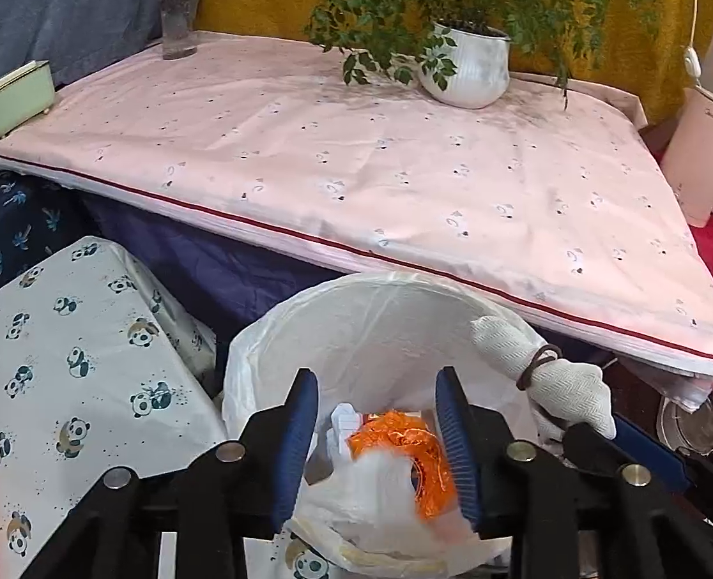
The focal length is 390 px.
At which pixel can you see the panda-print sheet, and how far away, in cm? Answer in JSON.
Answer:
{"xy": [55, 371], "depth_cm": 26.5}

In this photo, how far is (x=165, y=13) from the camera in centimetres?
74.1

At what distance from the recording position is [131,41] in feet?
2.741

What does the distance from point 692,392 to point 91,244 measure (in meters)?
0.693

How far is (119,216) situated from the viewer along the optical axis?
663 millimetres

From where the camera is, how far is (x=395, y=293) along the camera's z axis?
35.0 centimetres

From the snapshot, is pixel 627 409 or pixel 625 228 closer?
pixel 625 228

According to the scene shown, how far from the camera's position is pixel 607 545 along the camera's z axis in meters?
0.057

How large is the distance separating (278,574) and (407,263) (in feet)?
0.863

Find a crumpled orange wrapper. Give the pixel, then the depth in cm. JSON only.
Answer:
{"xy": [406, 448], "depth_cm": 39.2}

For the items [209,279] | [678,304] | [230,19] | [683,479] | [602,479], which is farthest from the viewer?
[230,19]

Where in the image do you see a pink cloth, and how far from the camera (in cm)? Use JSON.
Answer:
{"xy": [374, 167], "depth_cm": 43.6}

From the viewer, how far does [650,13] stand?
345mm

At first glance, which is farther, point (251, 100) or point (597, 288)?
point (251, 100)

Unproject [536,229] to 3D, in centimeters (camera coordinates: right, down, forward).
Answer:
(18.3, -6.1, 36.9)

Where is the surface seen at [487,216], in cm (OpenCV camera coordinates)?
(13.3, -7.4, 38.0)

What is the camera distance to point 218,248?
0.645 m

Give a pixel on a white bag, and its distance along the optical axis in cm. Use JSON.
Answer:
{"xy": [374, 308], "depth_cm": 35.9}

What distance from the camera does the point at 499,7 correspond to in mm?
522

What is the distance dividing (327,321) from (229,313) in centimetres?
47.2

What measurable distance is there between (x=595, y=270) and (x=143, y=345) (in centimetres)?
41.9

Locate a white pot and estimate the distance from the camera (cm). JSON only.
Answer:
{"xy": [467, 62], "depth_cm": 51.9}
